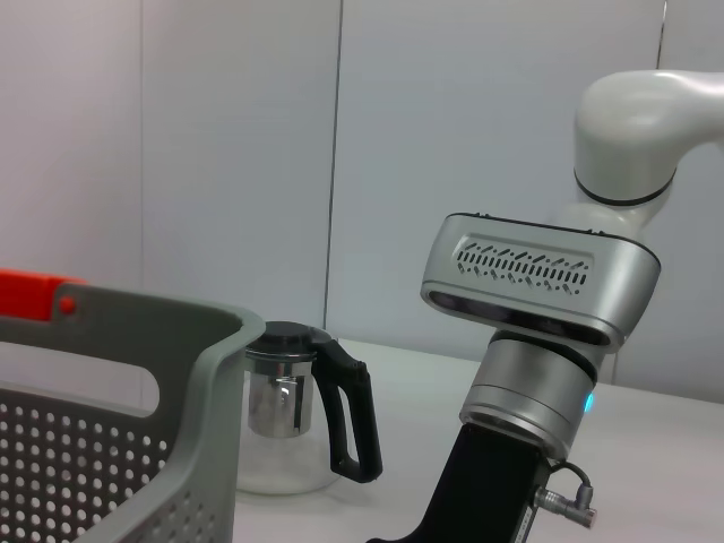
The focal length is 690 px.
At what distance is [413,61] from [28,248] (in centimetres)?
55.5

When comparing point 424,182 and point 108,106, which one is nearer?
point 108,106

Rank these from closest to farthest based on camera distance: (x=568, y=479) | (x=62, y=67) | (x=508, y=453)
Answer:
(x=508, y=453) → (x=62, y=67) → (x=568, y=479)

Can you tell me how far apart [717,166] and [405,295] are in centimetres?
40.7

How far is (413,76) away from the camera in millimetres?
882

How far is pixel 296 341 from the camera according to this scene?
1.755 ft

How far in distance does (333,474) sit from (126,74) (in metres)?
0.361

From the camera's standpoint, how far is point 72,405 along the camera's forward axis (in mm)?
364

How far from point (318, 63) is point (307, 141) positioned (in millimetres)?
96

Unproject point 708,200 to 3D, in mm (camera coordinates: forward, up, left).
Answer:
(809, 88, -411)

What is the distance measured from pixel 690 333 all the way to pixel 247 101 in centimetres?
59.1

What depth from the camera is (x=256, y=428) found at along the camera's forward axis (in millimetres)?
545

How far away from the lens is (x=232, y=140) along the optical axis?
0.706m

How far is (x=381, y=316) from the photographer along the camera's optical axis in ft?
3.165

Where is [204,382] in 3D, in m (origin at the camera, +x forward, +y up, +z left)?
(0.246, -0.038, 0.054)

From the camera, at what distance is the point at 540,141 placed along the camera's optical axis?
852mm

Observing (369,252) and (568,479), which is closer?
(568,479)

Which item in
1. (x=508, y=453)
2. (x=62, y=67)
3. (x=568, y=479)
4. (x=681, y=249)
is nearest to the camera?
(x=508, y=453)

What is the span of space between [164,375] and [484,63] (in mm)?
650

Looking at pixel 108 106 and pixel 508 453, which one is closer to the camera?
pixel 508 453

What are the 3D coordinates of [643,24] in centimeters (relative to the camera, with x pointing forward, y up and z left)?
(79.2, 28.8, -32.8)

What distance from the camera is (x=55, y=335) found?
1.185 ft

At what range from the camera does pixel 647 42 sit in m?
0.794
